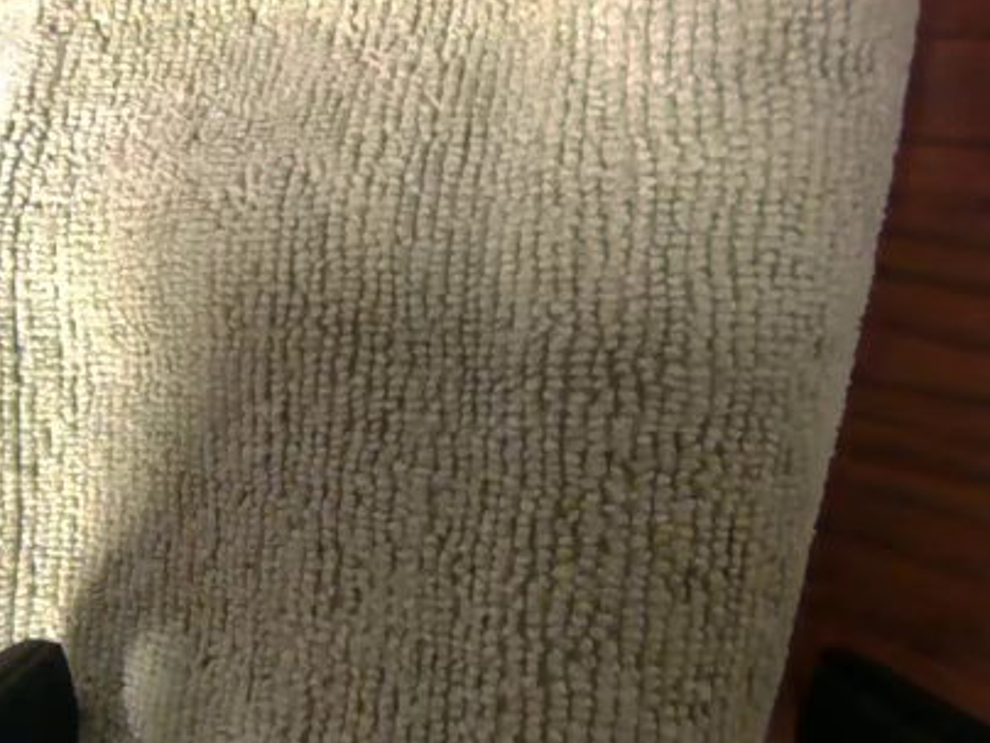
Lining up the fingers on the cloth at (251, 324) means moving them 2.0 cm to the left and 3.9 cm up.
